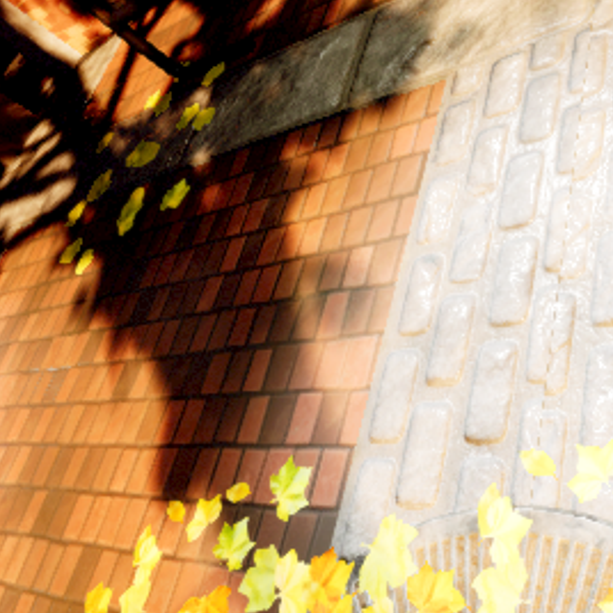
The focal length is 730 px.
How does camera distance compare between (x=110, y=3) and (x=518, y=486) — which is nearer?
(x=518, y=486)

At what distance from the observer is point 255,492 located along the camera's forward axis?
8.49 feet

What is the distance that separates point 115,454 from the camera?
3324mm

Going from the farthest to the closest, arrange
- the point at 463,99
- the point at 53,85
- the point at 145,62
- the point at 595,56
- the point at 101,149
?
1. the point at 53,85
2. the point at 145,62
3. the point at 101,149
4. the point at 463,99
5. the point at 595,56

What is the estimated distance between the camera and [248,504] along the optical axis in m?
2.60

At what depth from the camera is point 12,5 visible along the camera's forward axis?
6.45 meters

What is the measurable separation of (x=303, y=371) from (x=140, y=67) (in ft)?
12.3

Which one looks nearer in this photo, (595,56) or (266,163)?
(595,56)

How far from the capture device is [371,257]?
270 centimetres

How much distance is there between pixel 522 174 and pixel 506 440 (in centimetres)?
89

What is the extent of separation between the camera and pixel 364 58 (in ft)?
11.1

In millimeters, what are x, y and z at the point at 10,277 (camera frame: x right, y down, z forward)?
(-1839, -222, 5275)

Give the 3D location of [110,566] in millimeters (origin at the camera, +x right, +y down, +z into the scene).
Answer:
(-663, 923, 2979)

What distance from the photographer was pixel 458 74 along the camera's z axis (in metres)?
2.79

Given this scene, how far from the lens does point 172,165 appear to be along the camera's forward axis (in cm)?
429

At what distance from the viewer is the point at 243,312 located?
123 inches

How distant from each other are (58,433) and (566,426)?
2646mm

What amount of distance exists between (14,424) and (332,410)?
2.23 m

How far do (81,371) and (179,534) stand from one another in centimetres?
138

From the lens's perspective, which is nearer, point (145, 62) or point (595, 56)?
point (595, 56)

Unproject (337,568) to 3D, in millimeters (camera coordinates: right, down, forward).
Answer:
(107, 716, 2135)

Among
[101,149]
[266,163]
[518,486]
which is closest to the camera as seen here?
[518,486]

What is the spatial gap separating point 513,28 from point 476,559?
194 cm
